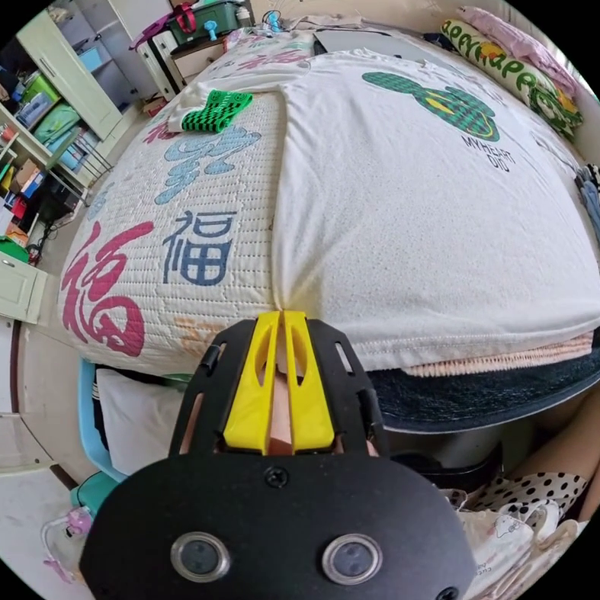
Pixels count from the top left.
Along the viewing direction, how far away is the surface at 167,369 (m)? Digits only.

0.323

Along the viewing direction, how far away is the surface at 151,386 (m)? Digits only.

0.498

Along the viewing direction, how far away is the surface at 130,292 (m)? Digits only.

0.255

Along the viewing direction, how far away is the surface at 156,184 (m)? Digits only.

0.325

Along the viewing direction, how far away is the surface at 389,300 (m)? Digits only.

0.220

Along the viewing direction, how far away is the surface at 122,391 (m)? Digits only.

0.477

